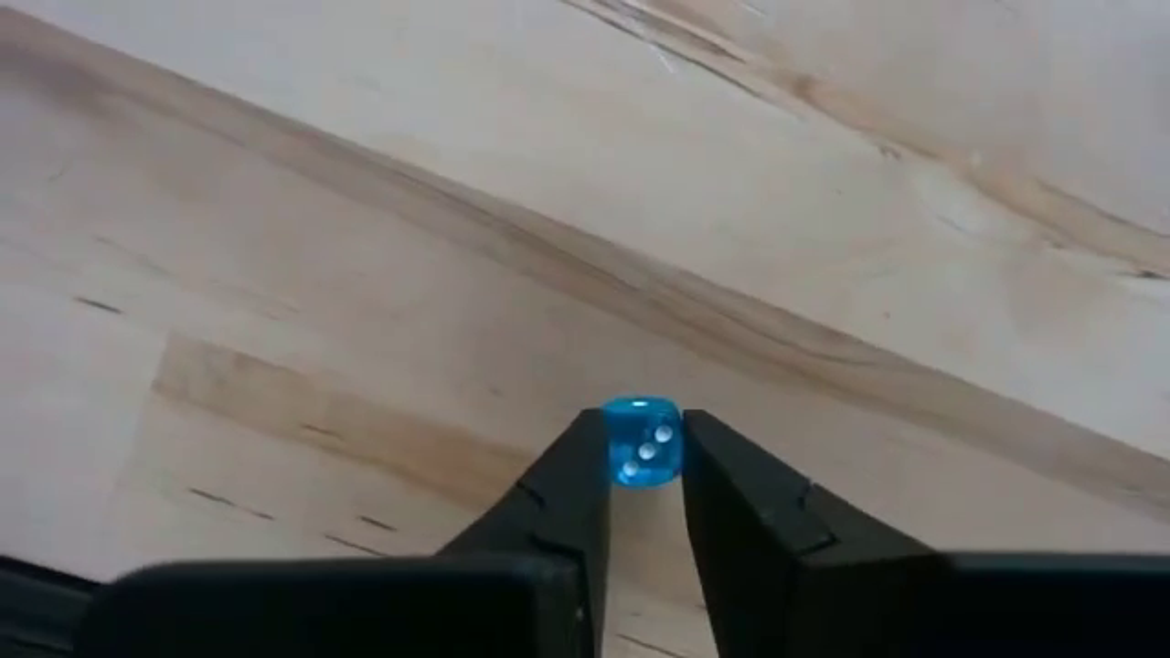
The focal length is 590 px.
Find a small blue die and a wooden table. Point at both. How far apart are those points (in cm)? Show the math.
Small blue die: at (638, 441), depth ≈ 10.4 cm
Wooden table: at (366, 218), depth ≈ 11.4 cm
Difference in the image plane ≈ 6.7 cm
Depth difference = 11.4 - 10.4 = 1.0 cm
Total distance = √(difference in the image plane² + depth difference²) = √(6.7² + 1.0²) = 6.8 cm
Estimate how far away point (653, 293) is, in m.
0.12
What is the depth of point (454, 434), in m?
0.12
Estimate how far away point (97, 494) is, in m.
0.11
